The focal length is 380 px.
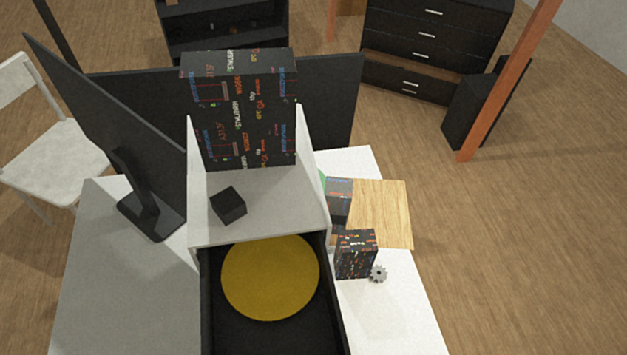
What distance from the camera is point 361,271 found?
105.4 cm

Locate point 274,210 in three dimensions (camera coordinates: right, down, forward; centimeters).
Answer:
(-6.4, 5.4, 62.7)

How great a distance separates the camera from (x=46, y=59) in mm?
929

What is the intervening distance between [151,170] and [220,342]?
1.705ft

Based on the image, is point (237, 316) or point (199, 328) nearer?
point (237, 316)

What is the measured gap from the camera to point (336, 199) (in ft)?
3.38

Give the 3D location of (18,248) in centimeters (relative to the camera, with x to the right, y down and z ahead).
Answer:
(-155.0, 37.5, 199.9)

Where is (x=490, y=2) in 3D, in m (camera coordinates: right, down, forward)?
(1.049, -1.036, 2.251)

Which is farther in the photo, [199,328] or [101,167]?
[101,167]

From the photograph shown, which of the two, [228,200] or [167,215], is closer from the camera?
[228,200]

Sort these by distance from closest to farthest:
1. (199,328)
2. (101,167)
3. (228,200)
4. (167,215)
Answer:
(228,200) → (199,328) → (167,215) → (101,167)

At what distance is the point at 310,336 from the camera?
602mm

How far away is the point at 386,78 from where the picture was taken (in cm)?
268.7

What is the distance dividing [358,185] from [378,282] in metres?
0.35

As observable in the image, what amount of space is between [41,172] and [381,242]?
1.58 metres

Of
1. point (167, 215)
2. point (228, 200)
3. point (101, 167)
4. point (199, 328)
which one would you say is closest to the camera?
point (228, 200)

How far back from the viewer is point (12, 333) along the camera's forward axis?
5.734 ft

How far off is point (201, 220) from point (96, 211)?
77.6cm

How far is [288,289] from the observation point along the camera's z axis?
64.3 centimetres

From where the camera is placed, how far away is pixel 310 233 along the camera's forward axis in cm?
71.4

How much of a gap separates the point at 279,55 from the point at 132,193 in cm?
89.9

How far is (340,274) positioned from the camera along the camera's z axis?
3.467 feet

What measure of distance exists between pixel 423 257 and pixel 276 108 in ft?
5.66
